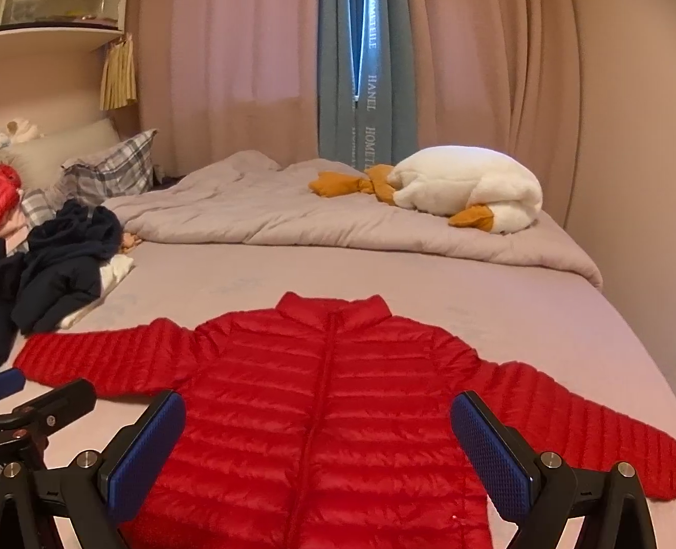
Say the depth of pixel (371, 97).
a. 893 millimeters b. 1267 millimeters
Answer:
b.
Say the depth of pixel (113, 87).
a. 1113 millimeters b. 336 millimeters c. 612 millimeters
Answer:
a.
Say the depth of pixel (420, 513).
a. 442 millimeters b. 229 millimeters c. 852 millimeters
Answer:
b.
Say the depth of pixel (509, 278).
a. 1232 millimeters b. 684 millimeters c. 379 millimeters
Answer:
b.
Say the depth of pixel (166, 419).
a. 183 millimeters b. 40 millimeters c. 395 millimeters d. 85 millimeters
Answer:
d.
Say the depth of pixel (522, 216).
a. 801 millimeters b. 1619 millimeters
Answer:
a.
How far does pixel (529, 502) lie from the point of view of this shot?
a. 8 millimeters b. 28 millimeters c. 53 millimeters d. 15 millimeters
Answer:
c.
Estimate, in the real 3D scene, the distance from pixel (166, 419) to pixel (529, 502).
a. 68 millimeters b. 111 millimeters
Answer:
b.
